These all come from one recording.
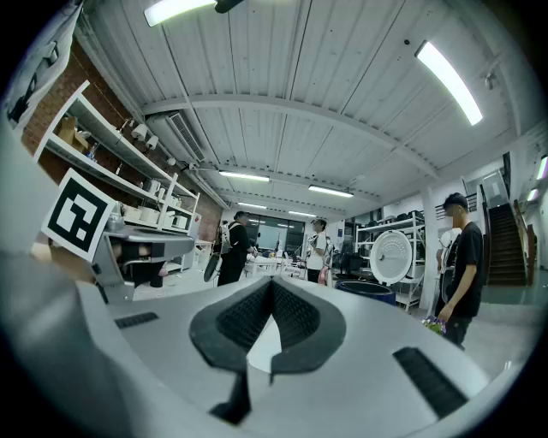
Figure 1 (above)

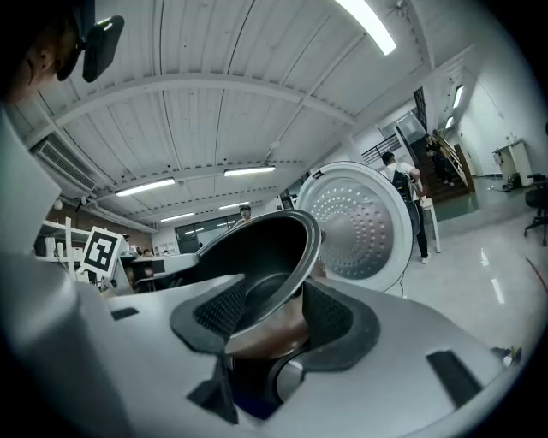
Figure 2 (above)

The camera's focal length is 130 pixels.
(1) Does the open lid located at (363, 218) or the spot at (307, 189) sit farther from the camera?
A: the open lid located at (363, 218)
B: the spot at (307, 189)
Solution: B
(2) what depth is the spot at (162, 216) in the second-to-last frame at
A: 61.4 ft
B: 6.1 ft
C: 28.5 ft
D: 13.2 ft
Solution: B
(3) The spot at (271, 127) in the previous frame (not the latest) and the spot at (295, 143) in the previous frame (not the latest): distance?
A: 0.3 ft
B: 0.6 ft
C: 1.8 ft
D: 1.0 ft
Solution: C
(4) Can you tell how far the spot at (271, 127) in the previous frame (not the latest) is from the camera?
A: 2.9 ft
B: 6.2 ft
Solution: B
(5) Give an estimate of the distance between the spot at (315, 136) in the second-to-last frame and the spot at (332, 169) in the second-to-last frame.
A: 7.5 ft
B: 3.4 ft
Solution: B
